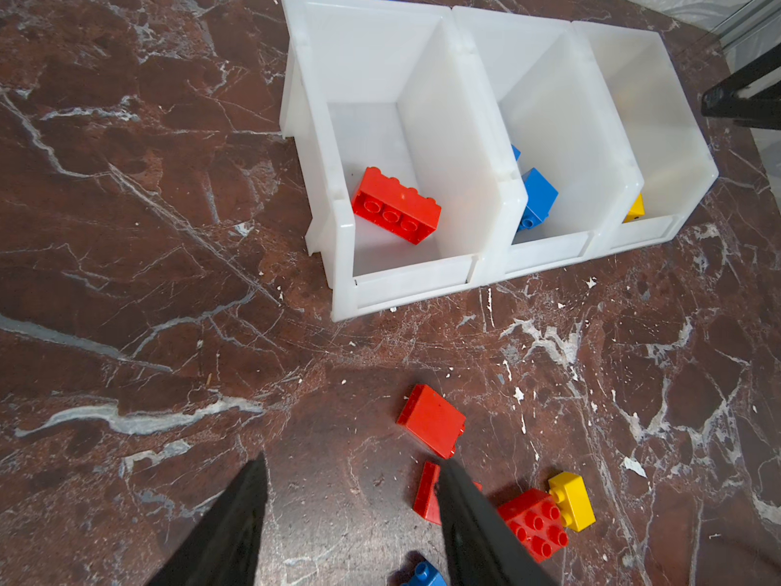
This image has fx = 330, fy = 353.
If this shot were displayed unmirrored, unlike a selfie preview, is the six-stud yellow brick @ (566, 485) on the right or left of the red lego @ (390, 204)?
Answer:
Right
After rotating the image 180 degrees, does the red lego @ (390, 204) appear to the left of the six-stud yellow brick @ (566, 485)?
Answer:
No
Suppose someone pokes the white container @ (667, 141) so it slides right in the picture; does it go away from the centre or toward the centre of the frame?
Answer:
Away from the centre
